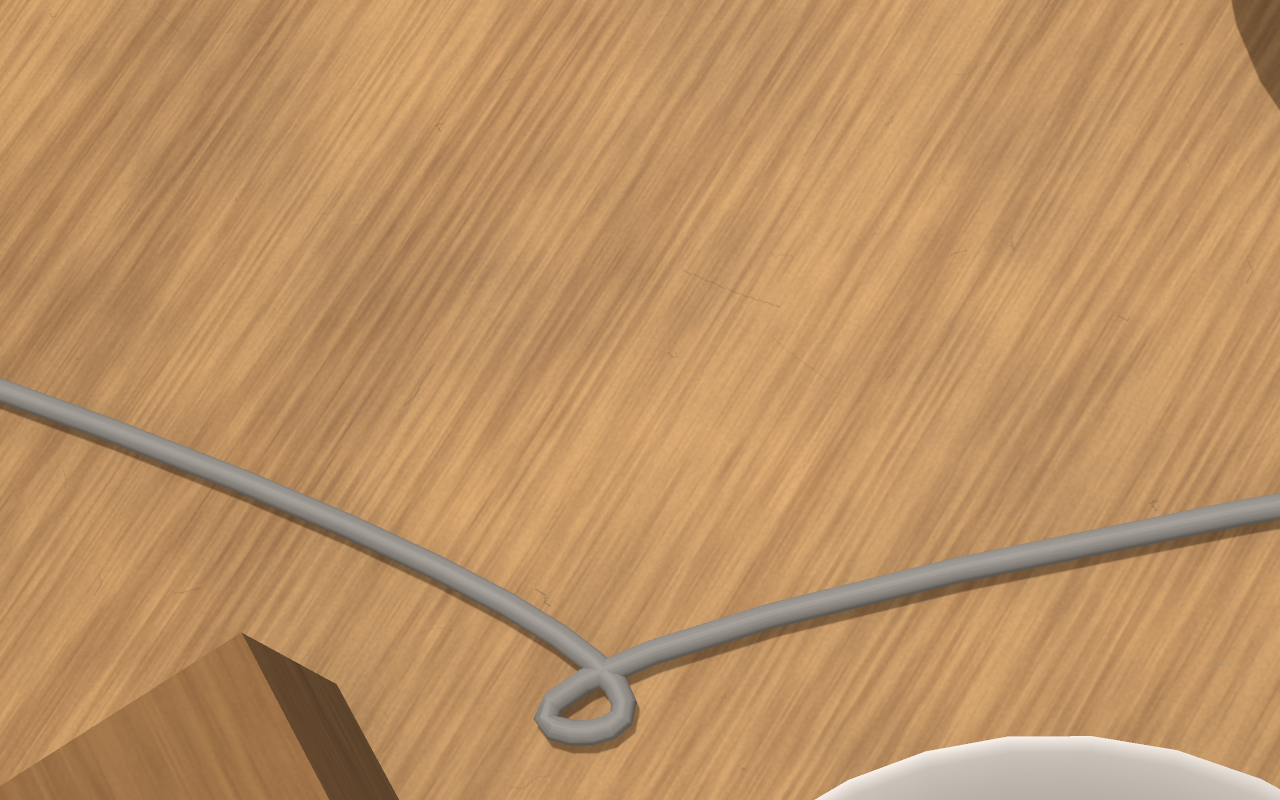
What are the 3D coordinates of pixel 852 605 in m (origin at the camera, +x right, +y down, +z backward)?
(0.040, 0.038, -0.400)

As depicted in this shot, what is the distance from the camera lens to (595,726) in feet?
1.317

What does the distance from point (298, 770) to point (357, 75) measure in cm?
16.5

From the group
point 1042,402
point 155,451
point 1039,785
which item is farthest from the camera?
point 155,451

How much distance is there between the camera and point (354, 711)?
417 mm

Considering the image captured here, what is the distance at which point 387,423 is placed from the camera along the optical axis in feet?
1.423

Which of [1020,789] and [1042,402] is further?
[1042,402]

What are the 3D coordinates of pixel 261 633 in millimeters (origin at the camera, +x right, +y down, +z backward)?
(-75, 46, -425)

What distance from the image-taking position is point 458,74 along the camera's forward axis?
0.455m

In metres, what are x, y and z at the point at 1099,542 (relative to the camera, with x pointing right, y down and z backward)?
(0.084, 0.026, -0.393)

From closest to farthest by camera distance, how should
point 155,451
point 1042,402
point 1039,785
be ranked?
point 1039,785, point 1042,402, point 155,451

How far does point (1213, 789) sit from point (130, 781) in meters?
0.185

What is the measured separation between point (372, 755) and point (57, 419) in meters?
0.100

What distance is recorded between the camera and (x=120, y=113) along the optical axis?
0.469m

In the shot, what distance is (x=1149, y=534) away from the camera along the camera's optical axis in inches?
15.44

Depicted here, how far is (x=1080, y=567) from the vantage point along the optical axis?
398mm

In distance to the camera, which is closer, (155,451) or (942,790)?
(942,790)

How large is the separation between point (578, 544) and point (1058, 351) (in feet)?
0.328

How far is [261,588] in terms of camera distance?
16.86 inches

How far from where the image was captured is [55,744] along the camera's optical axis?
0.427 meters

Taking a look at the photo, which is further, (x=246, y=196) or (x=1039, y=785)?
(x=246, y=196)

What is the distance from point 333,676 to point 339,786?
0.166 ft

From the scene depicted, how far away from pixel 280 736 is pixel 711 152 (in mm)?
151
